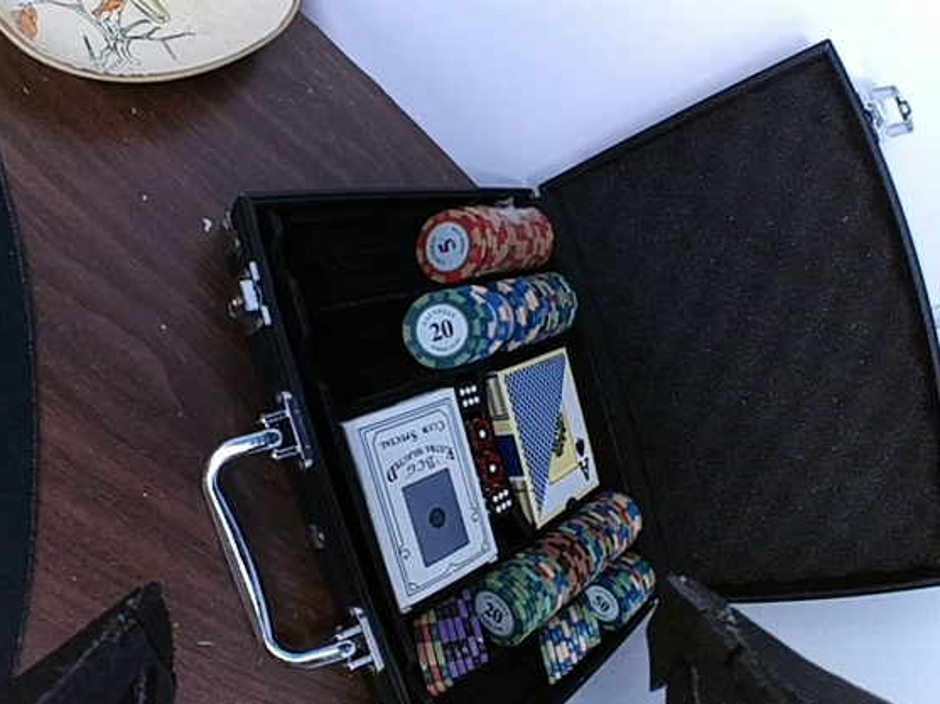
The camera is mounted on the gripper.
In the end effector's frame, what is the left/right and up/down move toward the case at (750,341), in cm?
Right: 19.0 cm, down: 3.8 cm
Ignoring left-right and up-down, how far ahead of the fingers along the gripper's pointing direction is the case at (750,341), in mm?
Approximately 193 mm
